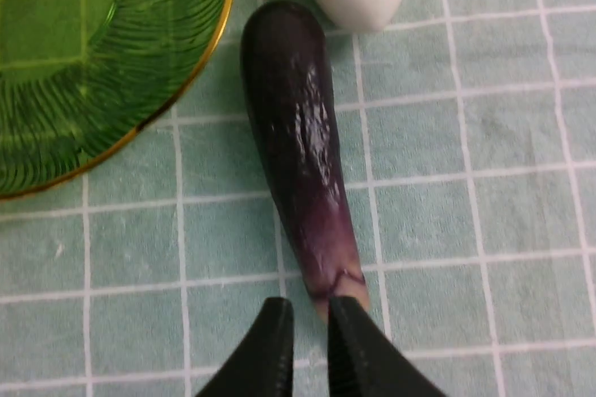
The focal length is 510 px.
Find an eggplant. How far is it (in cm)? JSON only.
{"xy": [284, 57], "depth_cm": 23.2}
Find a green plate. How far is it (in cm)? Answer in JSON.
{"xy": [57, 65], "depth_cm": 27.8}
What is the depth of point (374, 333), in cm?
9.6
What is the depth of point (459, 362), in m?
0.238
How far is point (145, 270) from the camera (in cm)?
25.5
